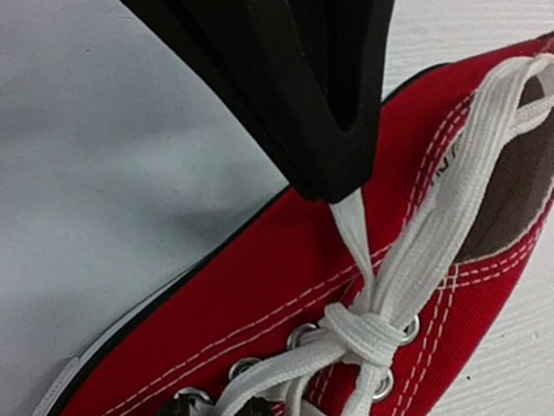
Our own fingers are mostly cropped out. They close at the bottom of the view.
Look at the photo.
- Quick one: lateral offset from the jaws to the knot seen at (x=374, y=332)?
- Right 3.1 centimeters.
